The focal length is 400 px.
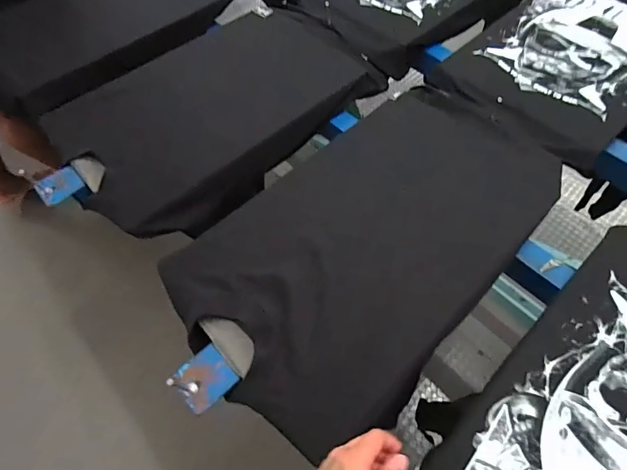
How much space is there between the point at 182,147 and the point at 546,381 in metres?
0.782

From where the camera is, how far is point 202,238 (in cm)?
71.8

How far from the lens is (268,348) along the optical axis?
0.609 meters

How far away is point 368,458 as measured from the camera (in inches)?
17.81

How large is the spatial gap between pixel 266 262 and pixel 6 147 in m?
1.533

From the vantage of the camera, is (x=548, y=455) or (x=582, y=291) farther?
(x=582, y=291)

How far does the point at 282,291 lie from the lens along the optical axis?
2.098 feet

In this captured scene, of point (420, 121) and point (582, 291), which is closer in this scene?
point (582, 291)

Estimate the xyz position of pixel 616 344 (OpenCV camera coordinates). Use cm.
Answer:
(44.2, 16.0, 52.9)

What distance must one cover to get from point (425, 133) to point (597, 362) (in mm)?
503

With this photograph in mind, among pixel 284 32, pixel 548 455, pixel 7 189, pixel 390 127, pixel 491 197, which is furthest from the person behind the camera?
pixel 7 189

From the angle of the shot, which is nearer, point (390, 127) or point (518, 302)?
point (390, 127)

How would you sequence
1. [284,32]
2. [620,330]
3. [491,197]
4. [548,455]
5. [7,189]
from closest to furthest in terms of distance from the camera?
[548,455] < [620,330] < [491,197] < [284,32] < [7,189]

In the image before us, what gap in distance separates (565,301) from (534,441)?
0.706 ft

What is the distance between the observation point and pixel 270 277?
65.3 centimetres

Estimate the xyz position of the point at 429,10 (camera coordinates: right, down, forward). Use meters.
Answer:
(0.310, -0.599, 0.995)

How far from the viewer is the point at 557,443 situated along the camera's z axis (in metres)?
0.484

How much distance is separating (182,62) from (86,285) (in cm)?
145.0

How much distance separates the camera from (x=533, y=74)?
0.830 metres

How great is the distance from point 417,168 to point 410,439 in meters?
0.888

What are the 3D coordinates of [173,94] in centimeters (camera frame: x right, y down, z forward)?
(-29.1, -30.2, 88.3)

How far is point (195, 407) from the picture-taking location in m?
0.604

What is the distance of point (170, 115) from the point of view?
86.0cm
